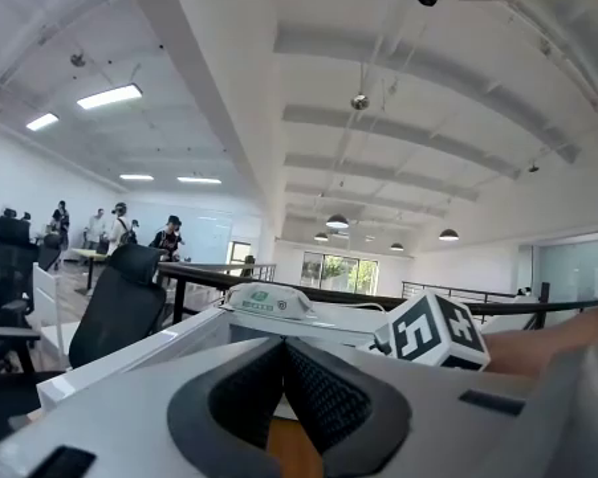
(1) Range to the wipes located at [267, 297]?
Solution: 0.42 m
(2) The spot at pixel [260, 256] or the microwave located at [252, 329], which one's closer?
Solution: the microwave located at [252, 329]
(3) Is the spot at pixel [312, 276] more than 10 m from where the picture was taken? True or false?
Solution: false
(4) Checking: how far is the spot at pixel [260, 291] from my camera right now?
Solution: 0.42 m
